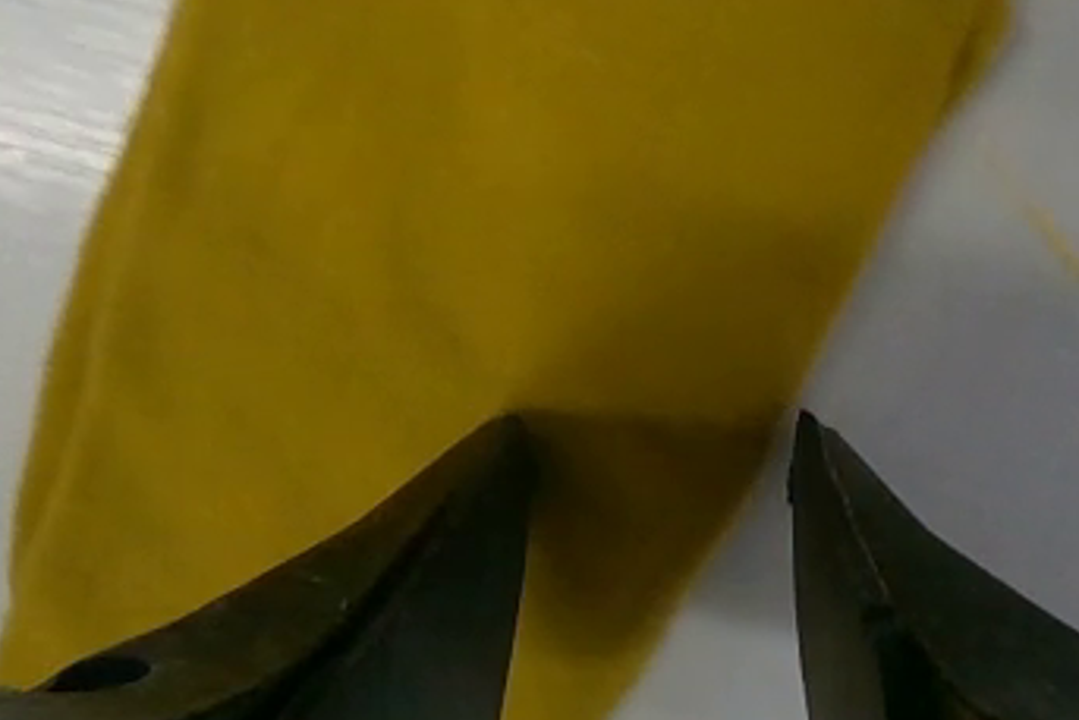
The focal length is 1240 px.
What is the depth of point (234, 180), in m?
0.144
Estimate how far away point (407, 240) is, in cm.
14.5
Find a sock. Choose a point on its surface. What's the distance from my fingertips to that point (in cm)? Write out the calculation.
Where the fingertips would meet: pixel (657, 455), depth: about 14.9 cm
Sock: pixel (589, 11), depth: about 13.4 cm
Ahead = object depth - fingertip depth = 13.4 - 14.9 = -1.5 cm
Right of the fingertips: about -0.7 cm
Down from the fingertips: about -5.0 cm
Straight-line distance = sqrt(ahead^2 + right^2 + down^2) = sqrt((-1.5)^2 + (-0.7)^2 + (-5.0)^2) = 5.3 cm
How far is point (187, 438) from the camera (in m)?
0.155
